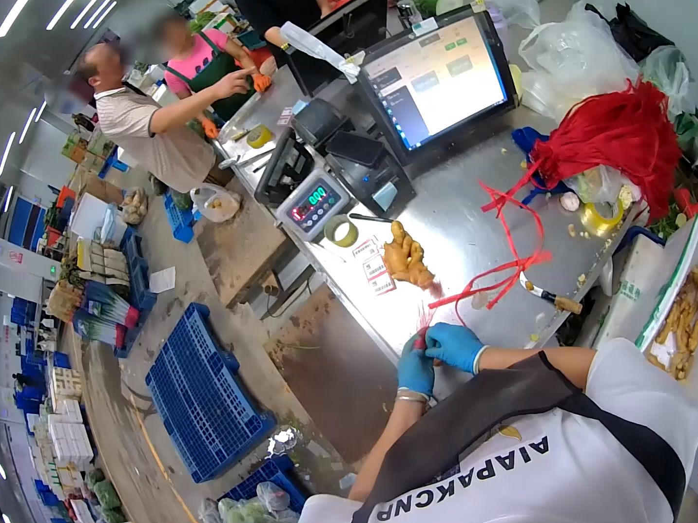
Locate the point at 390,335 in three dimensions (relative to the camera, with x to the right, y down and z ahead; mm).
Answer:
(105, 190, 752)

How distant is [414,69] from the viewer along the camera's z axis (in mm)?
612

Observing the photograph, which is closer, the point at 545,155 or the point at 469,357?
the point at 469,357

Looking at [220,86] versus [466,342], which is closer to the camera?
[466,342]

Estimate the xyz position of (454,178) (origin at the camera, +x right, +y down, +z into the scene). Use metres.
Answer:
(0.300, -0.235, 0.797)

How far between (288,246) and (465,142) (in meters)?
0.86

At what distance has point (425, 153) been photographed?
0.85 m

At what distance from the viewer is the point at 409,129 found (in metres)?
0.73

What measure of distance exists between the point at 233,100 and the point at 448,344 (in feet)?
4.72

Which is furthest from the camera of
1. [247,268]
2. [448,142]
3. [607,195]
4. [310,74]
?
[247,268]

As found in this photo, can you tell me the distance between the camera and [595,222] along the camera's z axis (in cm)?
58.6

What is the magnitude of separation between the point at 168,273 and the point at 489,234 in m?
2.90

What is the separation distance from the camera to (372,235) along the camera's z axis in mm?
858

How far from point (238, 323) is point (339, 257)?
1450 mm

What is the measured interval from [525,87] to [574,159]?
36.1 cm

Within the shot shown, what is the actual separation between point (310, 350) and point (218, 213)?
2.617 feet

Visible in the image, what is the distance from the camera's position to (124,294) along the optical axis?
8.375 feet

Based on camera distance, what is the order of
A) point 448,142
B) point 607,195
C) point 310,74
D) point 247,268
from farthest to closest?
1. point 247,268
2. point 310,74
3. point 448,142
4. point 607,195

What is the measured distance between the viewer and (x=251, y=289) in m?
1.36

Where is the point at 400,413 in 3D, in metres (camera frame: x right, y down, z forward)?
(0.088, 0.268, 0.475)

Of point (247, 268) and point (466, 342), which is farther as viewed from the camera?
point (247, 268)

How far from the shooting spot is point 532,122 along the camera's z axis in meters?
0.76

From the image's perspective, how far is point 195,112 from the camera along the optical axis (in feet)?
3.10
